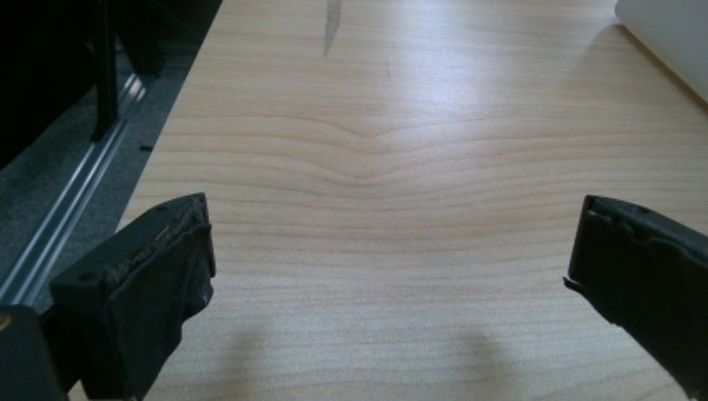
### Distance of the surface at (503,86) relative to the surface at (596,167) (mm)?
64 mm.

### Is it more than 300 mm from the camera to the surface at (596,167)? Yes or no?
No.

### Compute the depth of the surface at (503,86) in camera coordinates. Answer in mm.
194 mm.

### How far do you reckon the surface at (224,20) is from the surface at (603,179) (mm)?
219 mm.

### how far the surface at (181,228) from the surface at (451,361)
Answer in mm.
83 mm.

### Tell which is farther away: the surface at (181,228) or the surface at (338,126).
The surface at (338,126).

